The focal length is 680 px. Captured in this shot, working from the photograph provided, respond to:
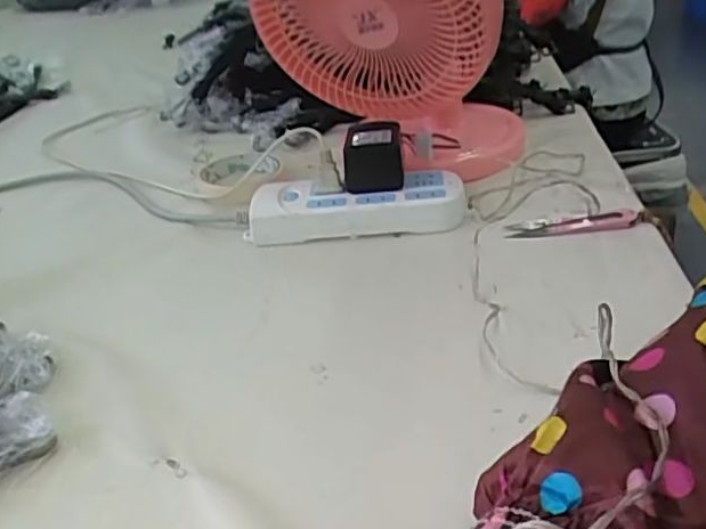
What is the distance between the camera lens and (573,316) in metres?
0.457

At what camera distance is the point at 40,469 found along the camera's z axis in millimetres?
382

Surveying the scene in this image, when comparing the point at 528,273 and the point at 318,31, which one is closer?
the point at 528,273

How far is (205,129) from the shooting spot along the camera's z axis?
2.865 ft

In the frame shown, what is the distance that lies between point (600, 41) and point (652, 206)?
398 mm

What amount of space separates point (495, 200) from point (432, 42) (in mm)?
148

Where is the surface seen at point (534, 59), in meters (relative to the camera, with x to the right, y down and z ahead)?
(0.214, -0.242, 0.797)

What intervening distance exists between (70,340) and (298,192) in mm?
228

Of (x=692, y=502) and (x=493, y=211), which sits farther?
(x=493, y=211)

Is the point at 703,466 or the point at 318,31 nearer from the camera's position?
the point at 703,466

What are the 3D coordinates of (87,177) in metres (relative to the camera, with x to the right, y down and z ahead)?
(-0.289, -0.095, 0.751)

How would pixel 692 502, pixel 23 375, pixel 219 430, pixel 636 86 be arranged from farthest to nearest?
pixel 636 86 > pixel 23 375 > pixel 219 430 > pixel 692 502

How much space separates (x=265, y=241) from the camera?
58.7 cm

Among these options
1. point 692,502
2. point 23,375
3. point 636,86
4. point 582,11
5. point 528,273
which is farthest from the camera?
point 636,86

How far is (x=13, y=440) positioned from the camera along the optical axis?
380mm

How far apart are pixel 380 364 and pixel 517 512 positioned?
0.195m

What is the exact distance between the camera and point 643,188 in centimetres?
139.2

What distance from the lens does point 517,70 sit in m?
0.812

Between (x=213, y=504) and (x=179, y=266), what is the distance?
284mm

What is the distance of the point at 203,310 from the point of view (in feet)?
1.710

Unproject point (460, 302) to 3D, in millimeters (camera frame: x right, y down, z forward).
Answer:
(76, 27, 480)

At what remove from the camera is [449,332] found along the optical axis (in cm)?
45.3

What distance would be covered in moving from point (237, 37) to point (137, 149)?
203mm
